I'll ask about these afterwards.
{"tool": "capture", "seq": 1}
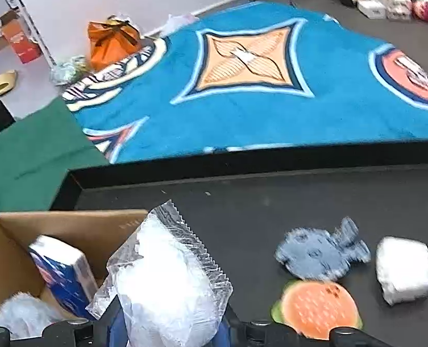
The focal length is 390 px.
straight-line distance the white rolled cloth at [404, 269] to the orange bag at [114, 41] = 1296 millimetres
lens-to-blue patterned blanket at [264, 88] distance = 483 millimetres
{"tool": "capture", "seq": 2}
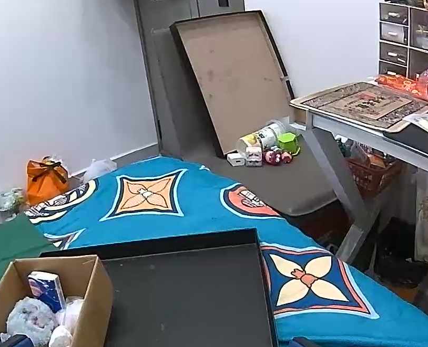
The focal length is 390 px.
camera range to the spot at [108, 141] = 2016 millimetres
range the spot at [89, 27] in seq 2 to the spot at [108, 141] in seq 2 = 618 millimetres
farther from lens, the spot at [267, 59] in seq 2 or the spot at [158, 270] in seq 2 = the spot at [267, 59] in seq 2
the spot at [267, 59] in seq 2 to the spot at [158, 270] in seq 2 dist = 839 millimetres
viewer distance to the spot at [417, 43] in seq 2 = 720 millimetres
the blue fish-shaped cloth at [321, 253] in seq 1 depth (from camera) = 279 millimetres
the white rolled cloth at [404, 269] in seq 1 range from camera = 249 millimetres
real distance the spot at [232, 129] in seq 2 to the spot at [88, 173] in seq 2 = 909 millimetres
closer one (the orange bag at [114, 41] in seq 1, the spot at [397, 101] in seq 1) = the spot at [397, 101] in seq 1
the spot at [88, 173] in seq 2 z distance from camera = 1762 millimetres
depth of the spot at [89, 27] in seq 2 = 1746 millimetres
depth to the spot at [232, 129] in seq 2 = 1120 millimetres
